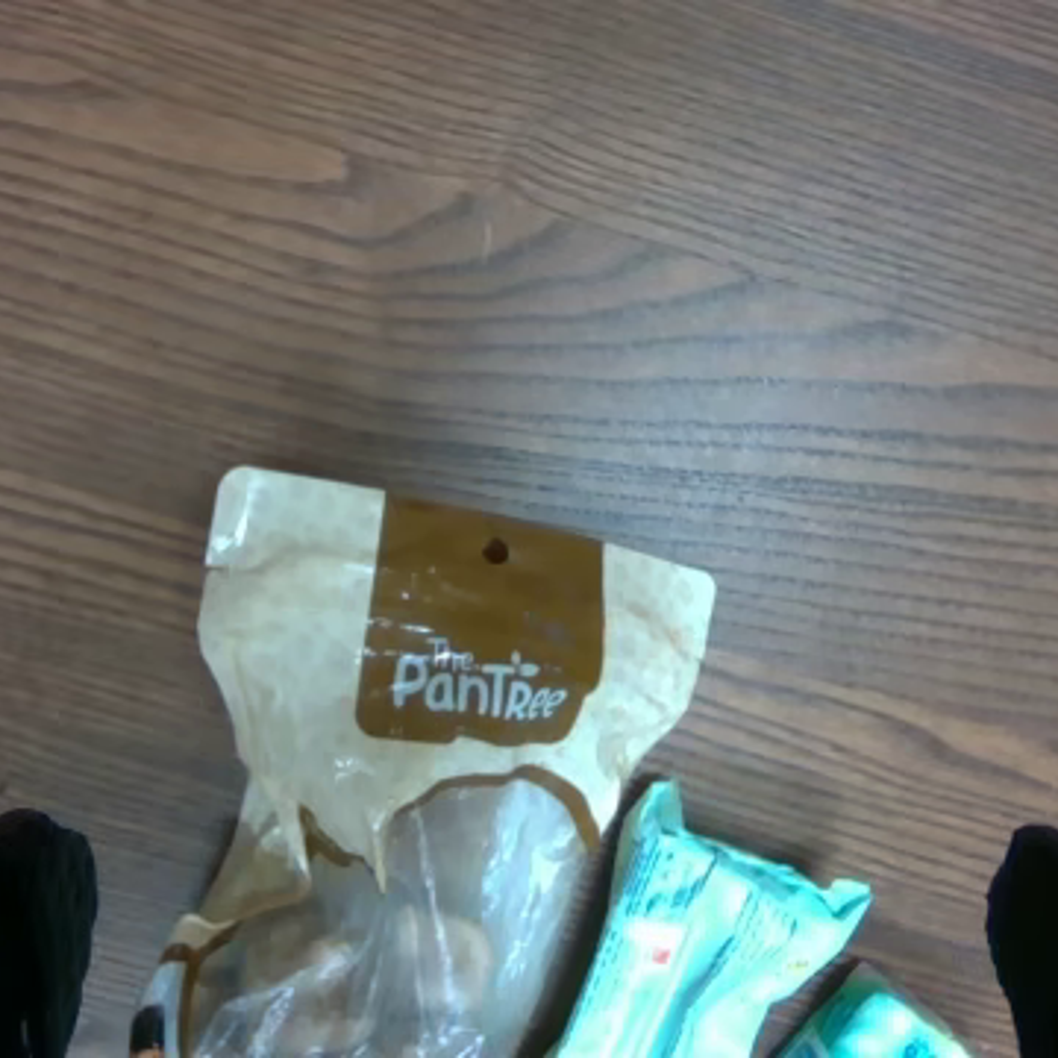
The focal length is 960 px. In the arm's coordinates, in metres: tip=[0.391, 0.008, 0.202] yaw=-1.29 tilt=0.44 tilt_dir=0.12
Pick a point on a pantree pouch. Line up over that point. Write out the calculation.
Pantree pouch: pixel (454, 650)
Going straight down, the gripper lands at: (483, 647)
Offset right in the picture ~ -0.008 m
Offset up in the picture ~ -0.001 m
Picture right, in the arm's axes = (cos(yaw), sin(yaw)) = (cos(-1.29), sin(-1.29)) = (0.277, -0.961)
Picture up, in the arm's axes = (-sin(yaw), cos(yaw)) = (0.961, 0.277)
Move = offset right * picture right + offset up * picture up = -0.008 * (0.277, -0.961) + (-0.001) * (0.961, 0.277) = (-0.003, 0.007) m
New position = tip + move = (0.391, 0.008) + (-0.003, 0.007) = (0.388, 0.015) m
Distance to move = sqrt((-0.003)**2 + 0.007**2) = 0.008 m
Lined up before the move (within 0.02 m)? 0.008 < 0.02, so yes
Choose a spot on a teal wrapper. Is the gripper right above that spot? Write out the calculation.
Teal wrapper: pixel (859, 1015)
Going straight down, the gripper lands at: (483, 647)
Offset right in the picture ~ 0.118 m
Offset up in the picture ~ -0.118 m
Picture right, in the arm's axes = (cos(yaw), sin(yaw)) = (cos(-1.29), sin(-1.29)) = (0.277, -0.961)
Picture up, in the arm's axes = (-sin(yaw), cos(yaw)) = (0.961, 0.277)
Move = offset right * picture right + offset up * picture up = 0.118 * (0.277, -0.961) + (-0.118) * (0.961, 0.277) = (-0.081, -0.146) m
New position = tip + move = (0.391, 0.008) + (-0.081, -0.146) = (0.310, -0.138) m
Distance to move = sqrt((-0.081)**2 + (-0.146)**2) = 0.167 m
Lined up (within 0.02 m)? 0.167 >= 0.02, so no
